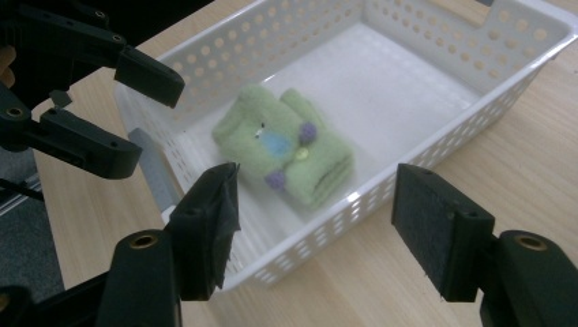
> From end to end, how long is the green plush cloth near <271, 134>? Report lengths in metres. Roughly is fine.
0.11
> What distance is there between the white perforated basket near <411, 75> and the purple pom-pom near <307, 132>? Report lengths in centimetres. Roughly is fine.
14
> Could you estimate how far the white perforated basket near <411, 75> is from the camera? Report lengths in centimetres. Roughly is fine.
30
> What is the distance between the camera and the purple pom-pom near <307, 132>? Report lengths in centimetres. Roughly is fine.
23
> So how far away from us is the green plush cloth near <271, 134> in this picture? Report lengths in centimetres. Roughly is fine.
24
